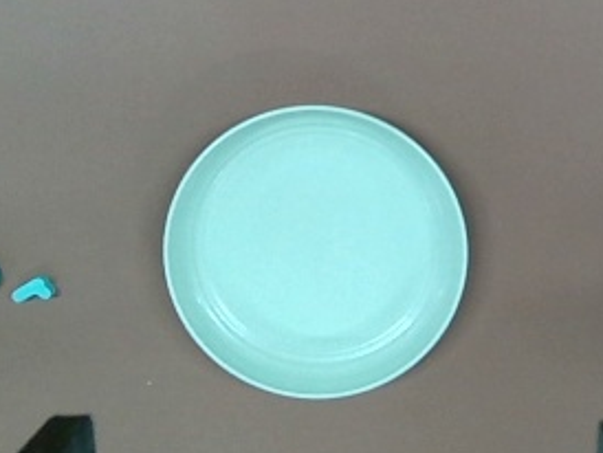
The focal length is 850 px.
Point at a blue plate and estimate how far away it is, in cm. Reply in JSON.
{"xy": [313, 227], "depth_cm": 57.2}
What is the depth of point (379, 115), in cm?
56.7
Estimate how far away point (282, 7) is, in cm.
55.7
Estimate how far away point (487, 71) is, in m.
0.564
